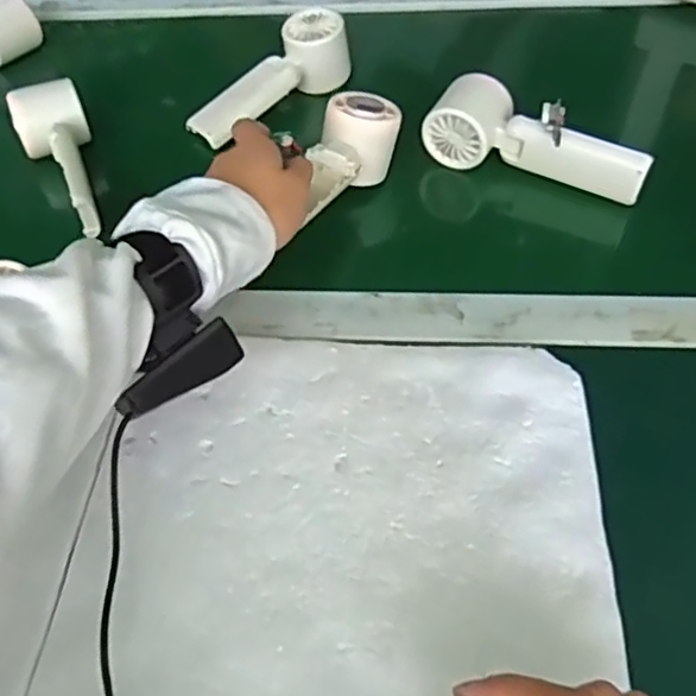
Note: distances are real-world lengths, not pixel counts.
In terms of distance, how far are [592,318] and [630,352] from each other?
30 millimetres

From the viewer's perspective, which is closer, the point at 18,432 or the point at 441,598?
the point at 18,432

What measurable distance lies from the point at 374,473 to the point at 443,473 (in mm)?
37

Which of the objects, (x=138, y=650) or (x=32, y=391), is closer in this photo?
(x=32, y=391)

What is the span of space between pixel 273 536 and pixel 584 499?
0.164 metres

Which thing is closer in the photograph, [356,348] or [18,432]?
[18,432]

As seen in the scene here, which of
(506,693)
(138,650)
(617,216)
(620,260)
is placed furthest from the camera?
(620,260)

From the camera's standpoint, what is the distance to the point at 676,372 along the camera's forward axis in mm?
451

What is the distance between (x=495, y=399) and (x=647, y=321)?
4.83 inches

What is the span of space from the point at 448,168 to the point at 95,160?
0.979 feet

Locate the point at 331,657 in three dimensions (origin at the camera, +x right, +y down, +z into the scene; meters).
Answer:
(-0.008, 0.144, 0.344)

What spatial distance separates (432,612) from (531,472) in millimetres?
95

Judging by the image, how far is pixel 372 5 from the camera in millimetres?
728

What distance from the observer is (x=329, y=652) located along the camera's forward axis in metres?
0.345

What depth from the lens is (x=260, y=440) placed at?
0.412 meters

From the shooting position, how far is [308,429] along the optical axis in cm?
41.5

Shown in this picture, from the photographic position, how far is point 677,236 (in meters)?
0.885

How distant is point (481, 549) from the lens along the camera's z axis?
0.370m

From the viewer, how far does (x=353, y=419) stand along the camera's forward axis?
0.421 metres

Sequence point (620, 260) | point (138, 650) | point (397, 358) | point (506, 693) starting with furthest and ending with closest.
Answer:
point (620, 260) → point (397, 358) → point (138, 650) → point (506, 693)

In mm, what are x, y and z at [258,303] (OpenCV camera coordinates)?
(-61, -30, 482)

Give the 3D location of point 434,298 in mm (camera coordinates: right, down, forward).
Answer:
(57, -34, 490)

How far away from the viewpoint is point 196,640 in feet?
1.142
